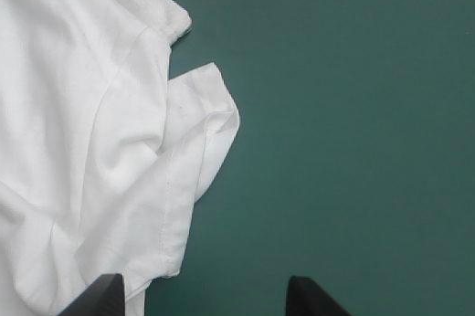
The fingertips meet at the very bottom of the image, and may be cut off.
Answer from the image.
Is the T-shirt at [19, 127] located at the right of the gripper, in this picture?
Nope
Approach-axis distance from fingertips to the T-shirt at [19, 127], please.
184 mm
